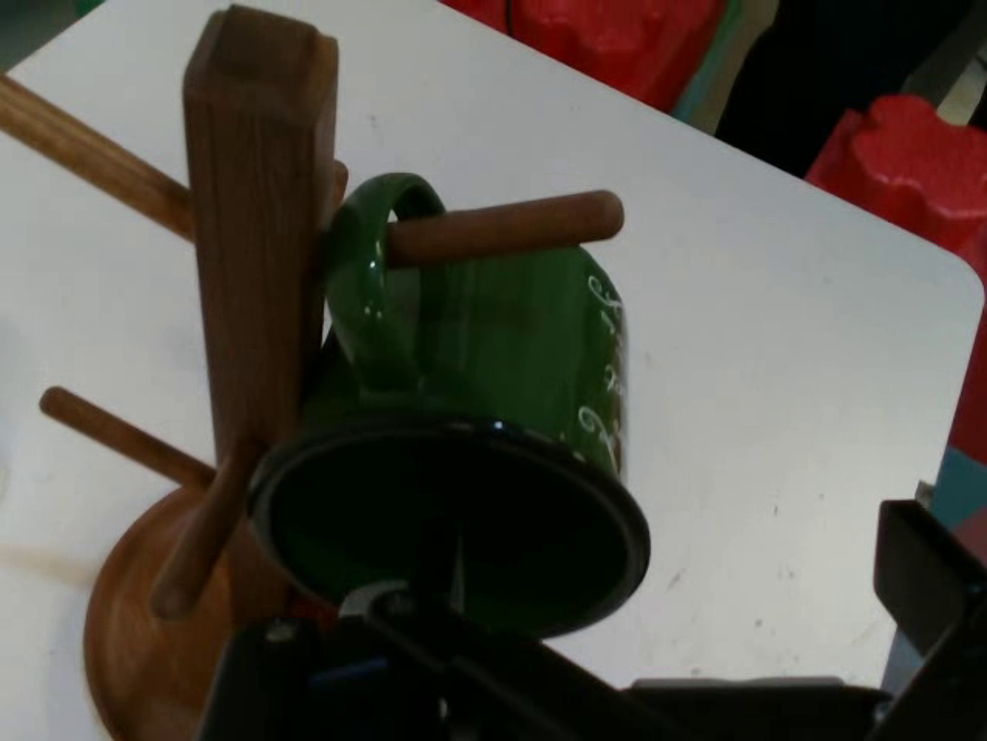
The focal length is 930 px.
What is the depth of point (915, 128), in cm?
77.3
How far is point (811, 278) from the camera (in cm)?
59.7
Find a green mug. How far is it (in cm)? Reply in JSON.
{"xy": [468, 394], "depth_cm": 18.7}
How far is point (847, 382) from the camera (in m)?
0.555
